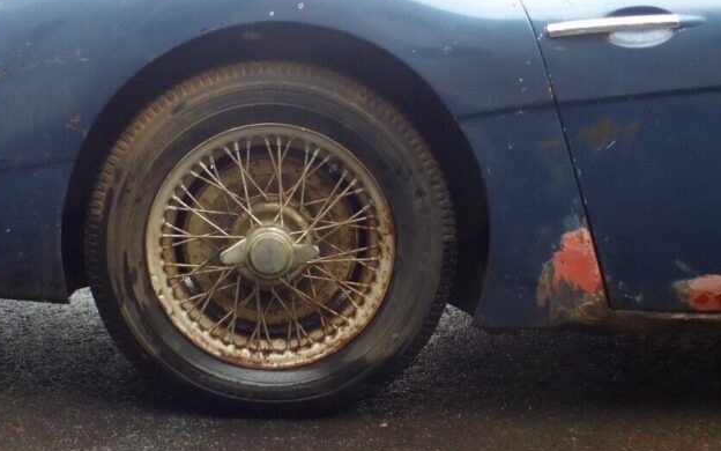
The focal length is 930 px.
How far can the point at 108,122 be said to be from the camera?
2.01m

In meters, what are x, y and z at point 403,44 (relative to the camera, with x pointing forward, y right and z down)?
(1.95, 0.09, -0.38)

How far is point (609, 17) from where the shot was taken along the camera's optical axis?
79.0 inches

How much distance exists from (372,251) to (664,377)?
0.89 m

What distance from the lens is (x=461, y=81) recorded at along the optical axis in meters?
1.96

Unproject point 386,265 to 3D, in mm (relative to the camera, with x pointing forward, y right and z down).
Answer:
(2056, 54, 85)

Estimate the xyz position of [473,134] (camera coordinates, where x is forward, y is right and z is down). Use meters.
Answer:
(1.98, 0.23, -0.19)

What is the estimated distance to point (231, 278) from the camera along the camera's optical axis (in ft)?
6.77

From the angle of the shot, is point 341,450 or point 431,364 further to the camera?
point 431,364

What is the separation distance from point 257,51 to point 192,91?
182 millimetres

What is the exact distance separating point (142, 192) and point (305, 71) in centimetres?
44

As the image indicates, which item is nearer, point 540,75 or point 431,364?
point 540,75

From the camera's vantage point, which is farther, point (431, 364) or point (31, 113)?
point (431, 364)

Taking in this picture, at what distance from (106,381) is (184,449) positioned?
0.49 m

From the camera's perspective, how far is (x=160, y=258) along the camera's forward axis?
2.01 metres

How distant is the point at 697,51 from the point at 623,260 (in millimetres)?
457

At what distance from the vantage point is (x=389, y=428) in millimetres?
2068

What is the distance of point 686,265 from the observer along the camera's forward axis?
2041 millimetres

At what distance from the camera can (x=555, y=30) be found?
1.99m

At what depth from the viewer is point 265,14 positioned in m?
1.93

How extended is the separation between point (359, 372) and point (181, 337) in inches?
15.5
